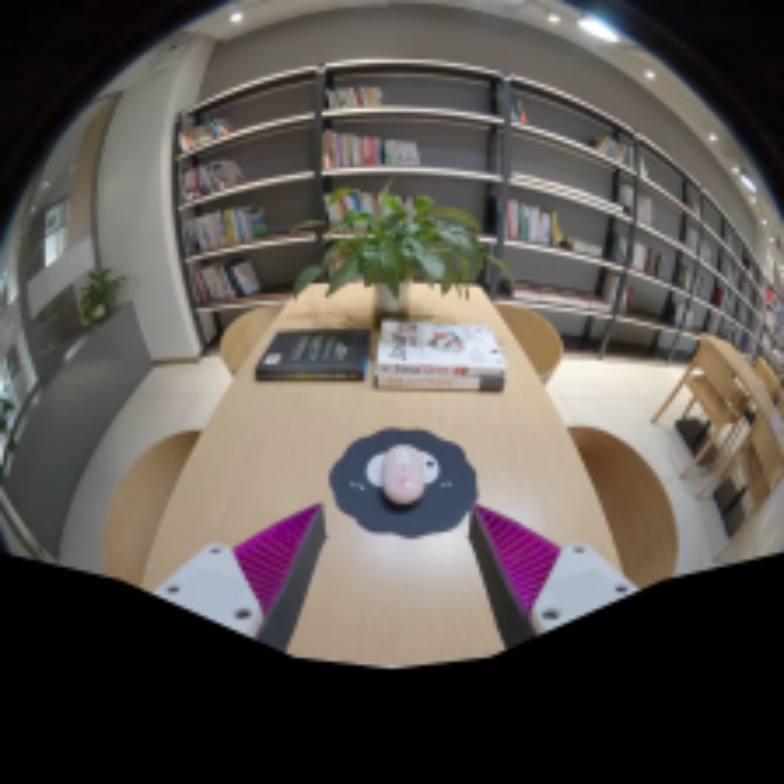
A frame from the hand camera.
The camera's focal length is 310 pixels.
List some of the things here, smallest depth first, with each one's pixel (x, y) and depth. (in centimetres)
pink computer mouse: [404, 467]; 42.0 cm
black mouse pad: [453, 491]; 42.6 cm
white book: [404, 348]; 64.8 cm
black book: [295, 355]; 66.7 cm
green potted plant: [439, 246]; 67.4 cm
wooden chair: [239, 337]; 92.8 cm
wooden chair: [533, 334]; 98.2 cm
white book: [407, 152]; 149.2 cm
white book: [246, 274]; 199.9 cm

